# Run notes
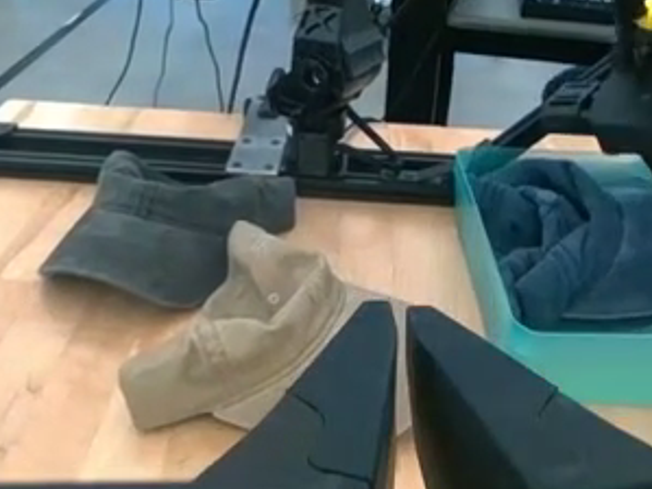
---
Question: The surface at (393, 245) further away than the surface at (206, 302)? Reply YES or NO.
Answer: YES

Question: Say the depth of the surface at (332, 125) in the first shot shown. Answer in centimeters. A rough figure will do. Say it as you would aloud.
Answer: sixty-seven centimetres

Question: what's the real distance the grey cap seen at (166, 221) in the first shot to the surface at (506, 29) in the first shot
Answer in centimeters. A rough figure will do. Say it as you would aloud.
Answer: sixty-six centimetres

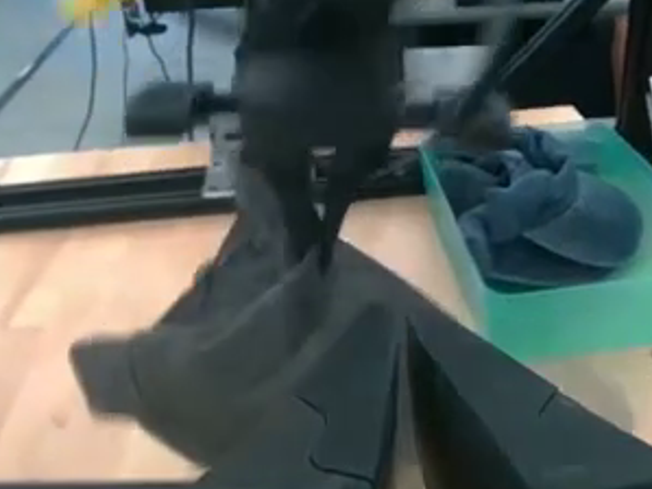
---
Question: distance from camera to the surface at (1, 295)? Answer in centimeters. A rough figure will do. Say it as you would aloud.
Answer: sixty-four centimetres

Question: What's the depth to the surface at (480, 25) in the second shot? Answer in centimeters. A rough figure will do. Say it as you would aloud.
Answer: one hundred seven centimetres

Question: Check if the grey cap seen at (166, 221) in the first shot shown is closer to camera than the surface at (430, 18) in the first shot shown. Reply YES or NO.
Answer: YES

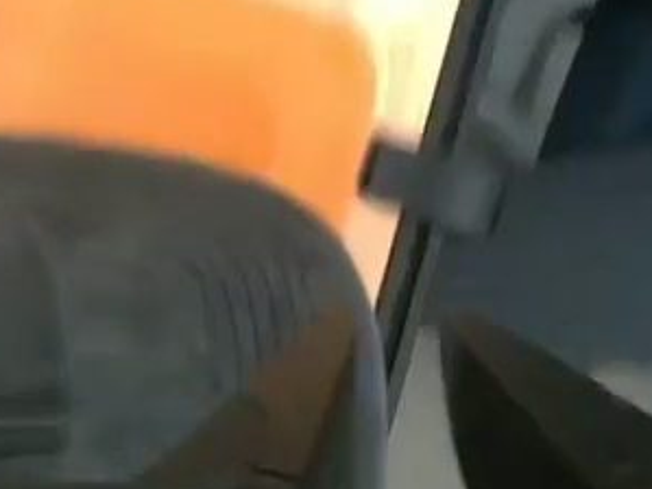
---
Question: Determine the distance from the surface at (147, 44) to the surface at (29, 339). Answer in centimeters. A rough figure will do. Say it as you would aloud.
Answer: eleven centimetres

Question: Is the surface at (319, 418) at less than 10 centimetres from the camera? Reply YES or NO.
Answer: YES

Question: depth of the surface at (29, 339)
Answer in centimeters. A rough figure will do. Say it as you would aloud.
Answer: nineteen centimetres

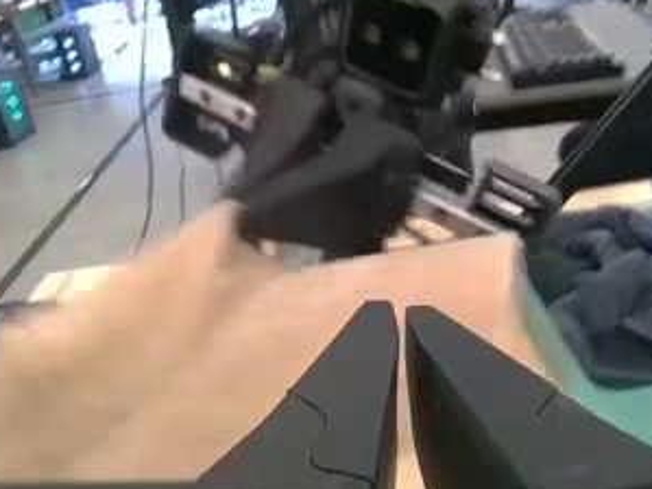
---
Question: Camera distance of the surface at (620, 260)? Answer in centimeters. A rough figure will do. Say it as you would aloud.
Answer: fifty-two centimetres

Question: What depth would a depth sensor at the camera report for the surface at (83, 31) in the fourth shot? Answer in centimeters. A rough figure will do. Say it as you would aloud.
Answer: four hundred ninety-five centimetres

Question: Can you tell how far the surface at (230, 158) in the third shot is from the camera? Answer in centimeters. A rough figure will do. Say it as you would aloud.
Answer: twenty-six centimetres

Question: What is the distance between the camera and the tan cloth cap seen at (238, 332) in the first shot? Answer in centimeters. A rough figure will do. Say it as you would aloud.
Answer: forty-four centimetres

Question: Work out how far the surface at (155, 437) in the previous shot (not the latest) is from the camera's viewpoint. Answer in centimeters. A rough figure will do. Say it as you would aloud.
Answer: twenty centimetres

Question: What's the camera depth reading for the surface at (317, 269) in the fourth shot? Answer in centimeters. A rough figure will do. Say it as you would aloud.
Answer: twenty-three centimetres

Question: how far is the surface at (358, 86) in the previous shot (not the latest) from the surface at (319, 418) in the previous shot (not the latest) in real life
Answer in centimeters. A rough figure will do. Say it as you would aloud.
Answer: twenty-two centimetres

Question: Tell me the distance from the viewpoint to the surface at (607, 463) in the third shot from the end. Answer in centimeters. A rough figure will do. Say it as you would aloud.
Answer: six centimetres

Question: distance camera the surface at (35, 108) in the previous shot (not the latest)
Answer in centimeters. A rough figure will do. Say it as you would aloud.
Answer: twenty-four centimetres

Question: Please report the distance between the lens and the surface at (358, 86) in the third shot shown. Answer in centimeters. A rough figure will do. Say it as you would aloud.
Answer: twenty-seven centimetres

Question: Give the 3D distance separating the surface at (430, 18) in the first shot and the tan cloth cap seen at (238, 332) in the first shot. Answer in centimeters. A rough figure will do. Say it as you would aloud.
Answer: seventy-five centimetres

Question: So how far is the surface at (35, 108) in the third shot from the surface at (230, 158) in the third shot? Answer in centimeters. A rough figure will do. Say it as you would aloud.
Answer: seven centimetres

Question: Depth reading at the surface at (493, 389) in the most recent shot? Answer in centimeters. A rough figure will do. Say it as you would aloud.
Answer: eight centimetres

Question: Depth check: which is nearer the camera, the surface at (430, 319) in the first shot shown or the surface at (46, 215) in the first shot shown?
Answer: the surface at (430, 319) in the first shot shown

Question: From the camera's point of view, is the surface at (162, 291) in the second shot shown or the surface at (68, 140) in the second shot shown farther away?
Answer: the surface at (68, 140) in the second shot shown

